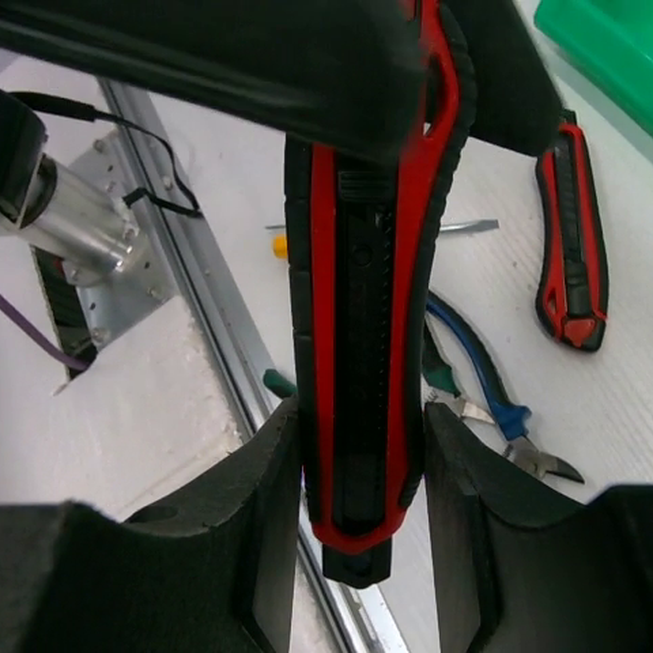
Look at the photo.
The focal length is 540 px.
<question>Cropping away the lower part of the picture bit by bit, which of the pliers seen at 509,415 or the red-and-black utility knife seen at 573,286 is the last to remain?</question>
<answer>the red-and-black utility knife</answer>
<question>Suppose the lens faces north horizontally: is the red-and-black utility knife seen at 573,286 more to the east or west of the image centre?</question>
<answer>east</answer>
<question>If fog creeps into the image from the top edge, which of the red-and-black utility knife seen at 573,286 or the pliers seen at 509,415 is swallowed first?</question>
<answer>the red-and-black utility knife</answer>
